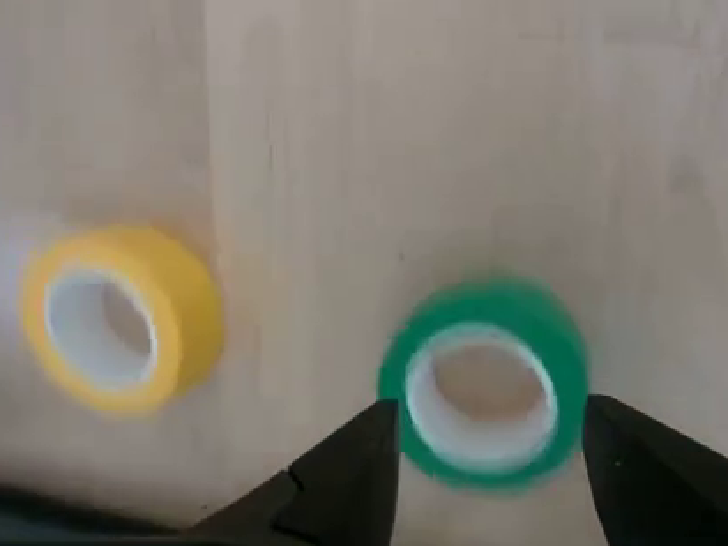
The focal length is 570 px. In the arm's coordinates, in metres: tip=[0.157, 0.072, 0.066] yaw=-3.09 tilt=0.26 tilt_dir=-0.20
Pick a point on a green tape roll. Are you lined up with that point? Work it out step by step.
Green tape roll: at (485, 382)
Going straight down, the gripper lands at: (522, 336)
Error right in the picture ~ -0.013 m
Error up in the picture ~ -0.023 m
Picture right, in the arm's axes = (cos(yaw), sin(yaw)) = (cos(-3.09), sin(-3.09)) = (-0.999, -0.052)
Picture up, in the arm's axes = (-sin(yaw), cos(yaw)) = (0.052, -0.999)
Move = error right * picture right + error up * picture up = -0.013 * (-0.999, -0.052) + (-0.023) * (0.052, -0.999) = (0.012, 0.024) m
New position = tip + move = (0.157, 0.072) + (0.012, 0.024) = (0.169, 0.096) m
Length of the move = sqrt(0.012**2 + 0.024**2) = 0.027 m
Lined up (within 0.02 m)? 0.027 >= 0.02, so no
